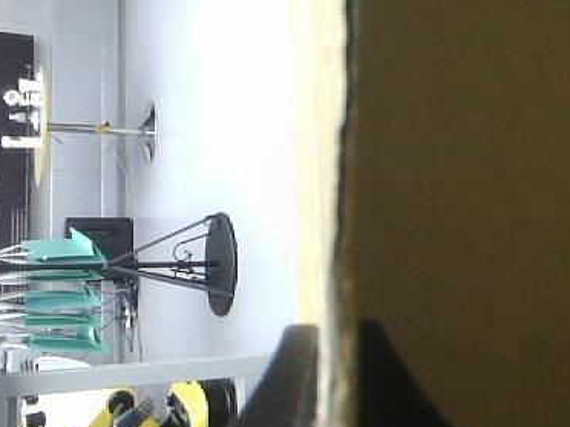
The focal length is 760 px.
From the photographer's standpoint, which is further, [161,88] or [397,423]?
[161,88]

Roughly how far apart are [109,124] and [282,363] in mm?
5261

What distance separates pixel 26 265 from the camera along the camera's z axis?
138.40 inches

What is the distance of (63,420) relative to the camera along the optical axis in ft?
11.67

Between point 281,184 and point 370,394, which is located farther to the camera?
point 281,184

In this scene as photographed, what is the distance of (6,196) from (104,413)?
217.4cm

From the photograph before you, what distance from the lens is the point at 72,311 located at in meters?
3.54

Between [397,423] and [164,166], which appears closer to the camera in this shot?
[397,423]

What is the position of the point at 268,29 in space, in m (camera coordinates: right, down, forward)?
(-0.065, -0.747, 3.047)

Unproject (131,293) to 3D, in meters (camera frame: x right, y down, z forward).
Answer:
(-1.005, 0.520, 5.074)

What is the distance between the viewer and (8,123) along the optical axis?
499.7 cm

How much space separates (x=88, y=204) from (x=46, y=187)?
28.2 cm

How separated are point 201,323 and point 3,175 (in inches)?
80.62

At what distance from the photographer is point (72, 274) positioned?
3.58 metres

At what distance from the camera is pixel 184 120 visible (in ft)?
13.40

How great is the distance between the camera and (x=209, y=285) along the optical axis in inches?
142.83

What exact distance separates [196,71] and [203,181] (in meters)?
0.59

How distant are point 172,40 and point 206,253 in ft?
4.50

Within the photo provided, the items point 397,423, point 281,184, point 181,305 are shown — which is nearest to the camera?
point 397,423

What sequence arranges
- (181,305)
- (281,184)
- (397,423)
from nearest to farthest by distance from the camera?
1. (397,423)
2. (281,184)
3. (181,305)

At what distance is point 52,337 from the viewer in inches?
137.36

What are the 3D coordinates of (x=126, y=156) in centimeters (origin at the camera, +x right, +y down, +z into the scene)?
(-107.4, -38.9, 521.1)

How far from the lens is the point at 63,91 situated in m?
5.11
